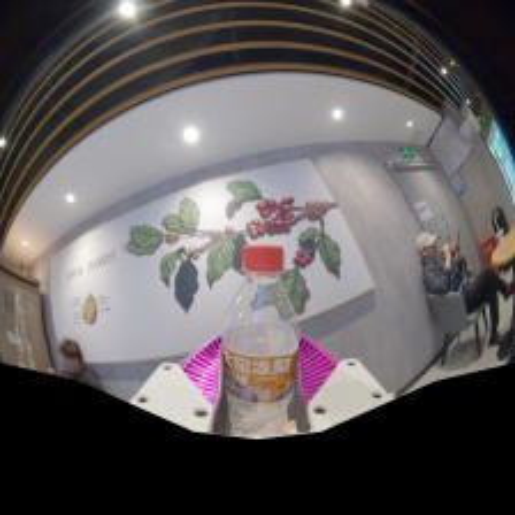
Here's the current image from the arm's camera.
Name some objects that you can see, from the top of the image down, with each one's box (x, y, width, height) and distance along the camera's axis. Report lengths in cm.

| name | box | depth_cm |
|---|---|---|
| coffee plant wall poster | [51, 161, 321, 202] | 130.0 |
| white cap | [416, 232, 23, 21] | 130.6 |

